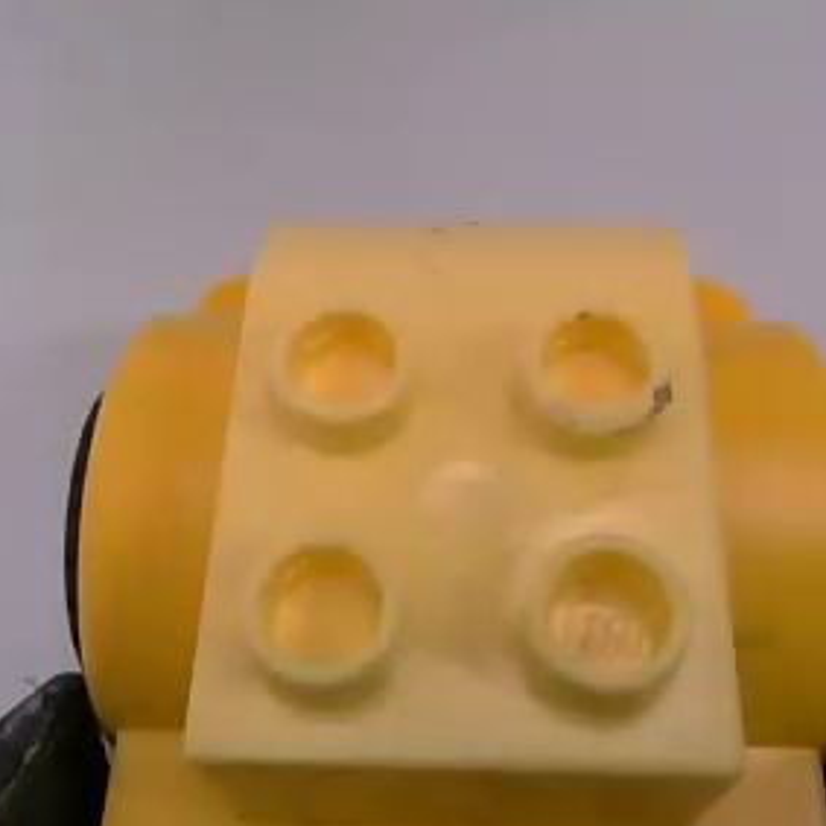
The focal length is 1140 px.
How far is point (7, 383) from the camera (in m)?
0.117
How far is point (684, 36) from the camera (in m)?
0.142
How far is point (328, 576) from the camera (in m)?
0.073
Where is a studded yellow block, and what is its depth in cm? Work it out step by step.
Pixel: (471, 626)
Endpoints: (458, 818), (502, 233)
Apparent size = sqrt((502 - 458)^2 + (818 - 233)^2) = 587 px
Actual size ≈ 4.0 cm
Distance from the camera = focal length * actual size / apparent size = 1140 * 4.0 / 587 = 7.8 cm
